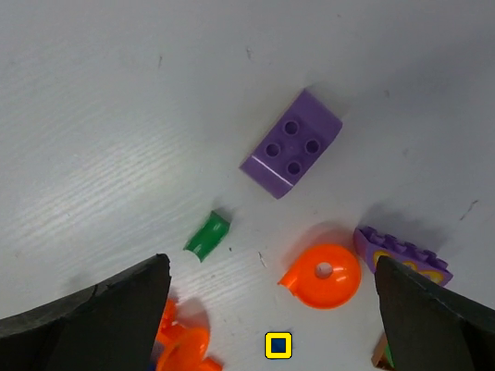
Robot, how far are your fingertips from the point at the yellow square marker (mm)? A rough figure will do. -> 144
